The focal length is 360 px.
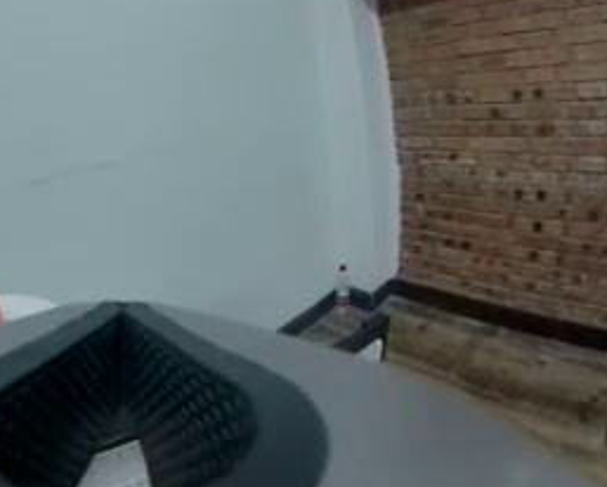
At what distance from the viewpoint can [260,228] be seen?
4.250 feet

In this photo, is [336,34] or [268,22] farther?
[336,34]

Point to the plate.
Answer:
[20,306]

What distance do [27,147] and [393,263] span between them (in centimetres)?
162.0

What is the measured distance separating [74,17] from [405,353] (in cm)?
163.4

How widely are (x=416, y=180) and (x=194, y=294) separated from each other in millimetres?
1046

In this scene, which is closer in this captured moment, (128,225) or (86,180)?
(86,180)

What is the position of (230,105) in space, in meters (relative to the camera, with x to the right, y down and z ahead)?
(-0.207, -0.423, 1.062)

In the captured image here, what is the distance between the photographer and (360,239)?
168.1cm

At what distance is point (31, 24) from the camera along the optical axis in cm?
52.7

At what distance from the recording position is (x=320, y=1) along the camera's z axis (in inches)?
50.77

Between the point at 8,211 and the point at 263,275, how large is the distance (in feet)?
2.987

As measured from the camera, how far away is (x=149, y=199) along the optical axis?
91.3 cm

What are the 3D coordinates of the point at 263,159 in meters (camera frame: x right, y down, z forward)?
(-0.126, -0.279, 1.228)

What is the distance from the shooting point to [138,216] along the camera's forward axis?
35.31 inches

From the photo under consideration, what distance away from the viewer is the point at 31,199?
0.656 m

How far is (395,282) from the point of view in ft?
6.196

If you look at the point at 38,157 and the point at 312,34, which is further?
the point at 312,34
